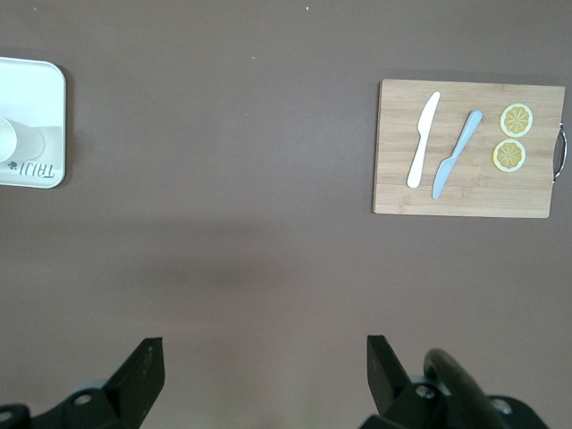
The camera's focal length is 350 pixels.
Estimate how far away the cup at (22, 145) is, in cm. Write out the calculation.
Actual size ≈ 6.1 cm
Edges: (22, 124), (22, 160)
Size in pixels = 160 − 124 = 36 px
Depth = focal length × actual size / size in pixels = 350 × 6.1 / 36 = 59.3 cm
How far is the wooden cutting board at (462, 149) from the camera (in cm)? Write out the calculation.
Actual size ≈ 32.9 cm
Edges: (377, 146), (553, 153)
Size in pixels = √((553 − 377)² + (153 − 146)²) = 176 px
Depth = focal length × actual size / size in pixels = 350 × 32.9 / 176 = 65.4 cm
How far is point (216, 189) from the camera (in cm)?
63.6
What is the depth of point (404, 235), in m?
0.653
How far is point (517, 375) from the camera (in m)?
0.693
